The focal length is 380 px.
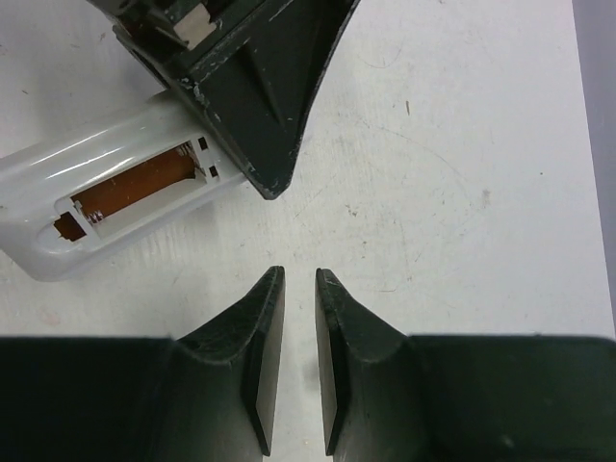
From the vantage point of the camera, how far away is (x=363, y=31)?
30.3 centimetres

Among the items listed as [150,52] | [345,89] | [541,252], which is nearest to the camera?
[150,52]

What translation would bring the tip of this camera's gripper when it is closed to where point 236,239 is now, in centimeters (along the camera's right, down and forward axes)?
(-4.0, -1.3, 8.7)

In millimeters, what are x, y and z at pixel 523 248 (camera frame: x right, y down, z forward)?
(236, 21, 408)

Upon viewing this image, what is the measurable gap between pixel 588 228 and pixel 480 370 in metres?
0.584

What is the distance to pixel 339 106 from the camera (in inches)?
11.23

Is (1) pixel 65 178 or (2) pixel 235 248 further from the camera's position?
(2) pixel 235 248

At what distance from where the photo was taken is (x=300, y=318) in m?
0.258

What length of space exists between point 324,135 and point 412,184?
9.5 cm

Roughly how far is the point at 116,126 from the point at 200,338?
3.35 inches

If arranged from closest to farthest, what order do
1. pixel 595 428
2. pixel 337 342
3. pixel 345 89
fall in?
pixel 595 428, pixel 337 342, pixel 345 89

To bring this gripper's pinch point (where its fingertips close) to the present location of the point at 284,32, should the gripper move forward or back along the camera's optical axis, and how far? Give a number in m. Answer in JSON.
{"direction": "back", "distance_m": 0.027}

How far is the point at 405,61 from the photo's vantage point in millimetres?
327

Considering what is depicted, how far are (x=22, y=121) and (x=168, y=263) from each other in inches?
3.89

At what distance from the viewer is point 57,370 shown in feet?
0.106

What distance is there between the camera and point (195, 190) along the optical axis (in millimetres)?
150

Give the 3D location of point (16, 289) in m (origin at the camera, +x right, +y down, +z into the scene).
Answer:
(-0.137, 0.028, 0.177)

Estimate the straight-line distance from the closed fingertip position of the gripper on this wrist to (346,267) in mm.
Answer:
135

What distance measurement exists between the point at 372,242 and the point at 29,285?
219 mm

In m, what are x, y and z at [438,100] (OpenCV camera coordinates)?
(0.122, -0.119, 0.347)

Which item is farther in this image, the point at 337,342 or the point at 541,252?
the point at 541,252

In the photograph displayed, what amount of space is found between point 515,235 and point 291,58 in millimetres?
360

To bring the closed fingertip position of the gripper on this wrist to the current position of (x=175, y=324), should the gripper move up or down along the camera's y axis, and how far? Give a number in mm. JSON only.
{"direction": "down", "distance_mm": 35}

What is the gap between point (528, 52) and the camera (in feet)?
1.436

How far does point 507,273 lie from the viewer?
39.0 centimetres

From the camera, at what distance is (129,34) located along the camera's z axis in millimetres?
113

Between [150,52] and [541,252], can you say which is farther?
[541,252]
